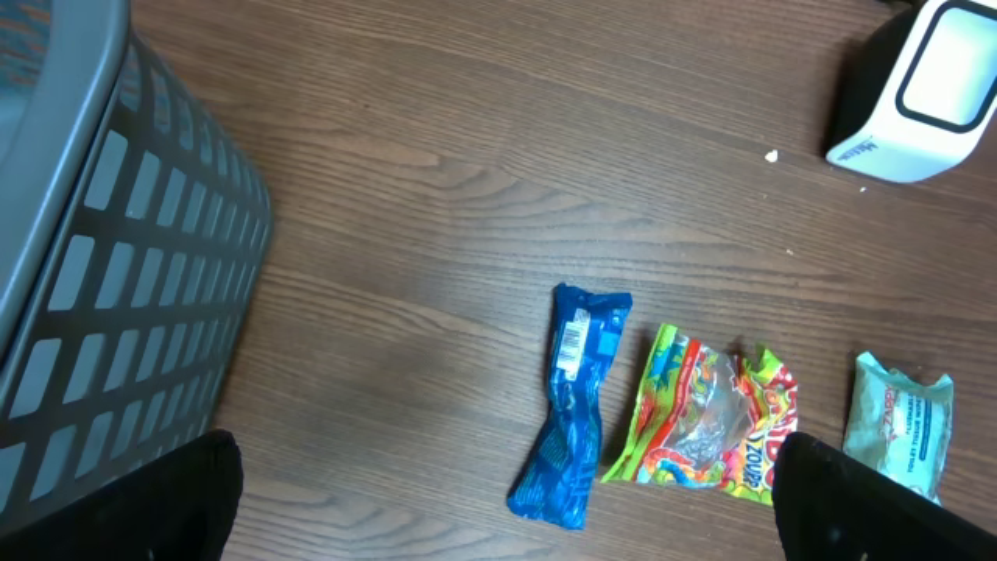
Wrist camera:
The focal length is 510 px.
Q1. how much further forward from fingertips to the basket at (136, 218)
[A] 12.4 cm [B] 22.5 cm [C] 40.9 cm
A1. A

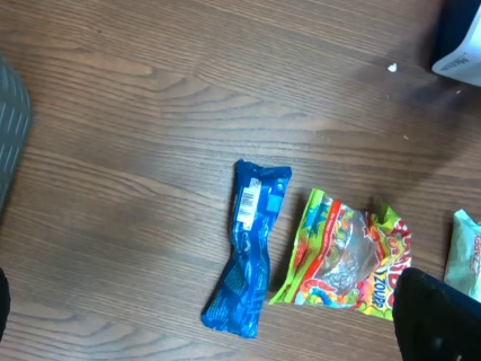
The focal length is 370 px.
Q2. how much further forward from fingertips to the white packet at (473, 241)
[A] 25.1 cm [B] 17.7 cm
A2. A

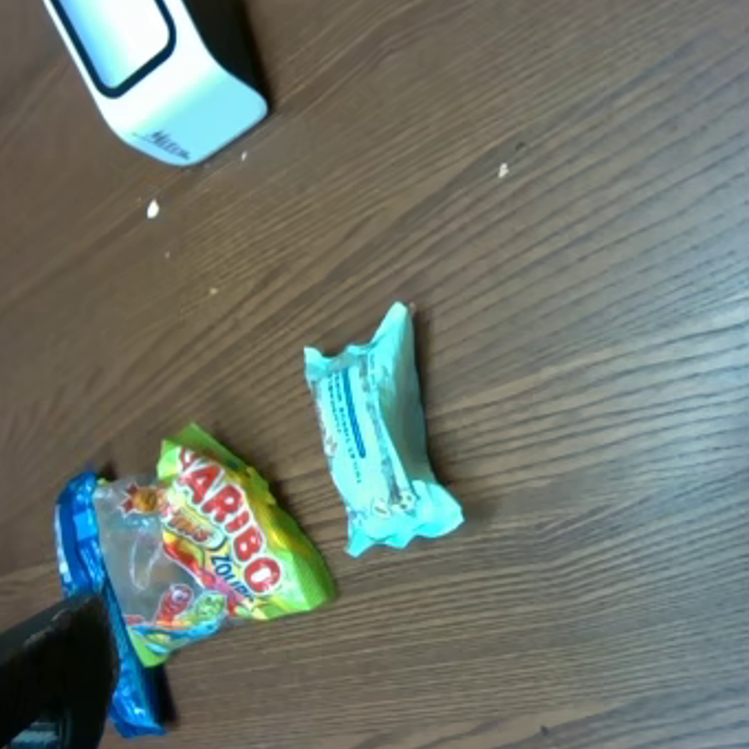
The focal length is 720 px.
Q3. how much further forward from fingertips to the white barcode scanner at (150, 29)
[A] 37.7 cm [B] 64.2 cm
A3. A

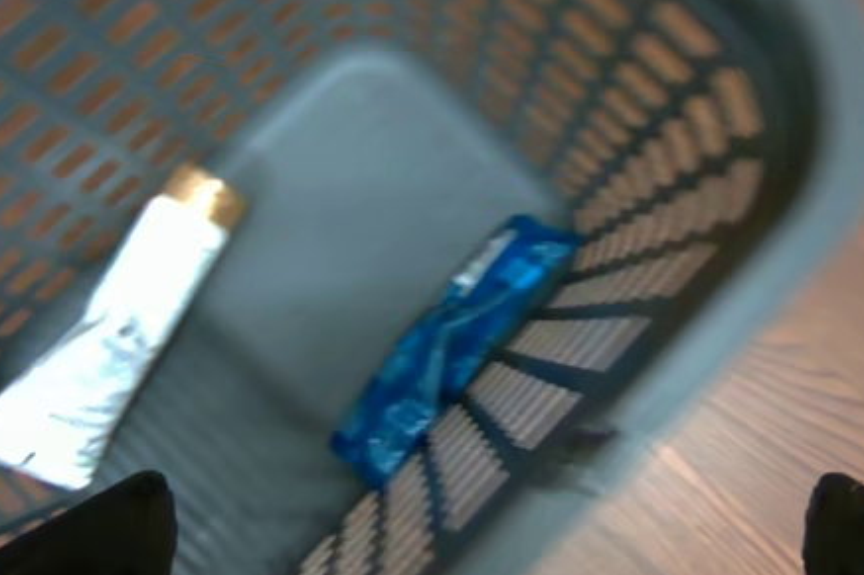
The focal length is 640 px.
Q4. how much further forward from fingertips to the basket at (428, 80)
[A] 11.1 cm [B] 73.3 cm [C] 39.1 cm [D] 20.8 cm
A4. C

